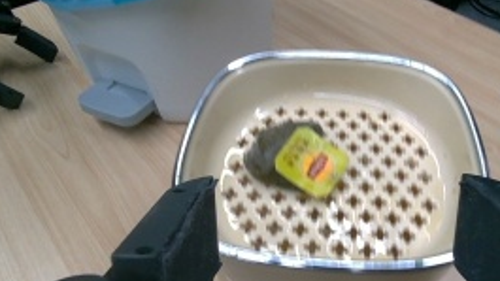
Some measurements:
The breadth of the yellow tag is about 1.3in.
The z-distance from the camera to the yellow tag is 8.3in.
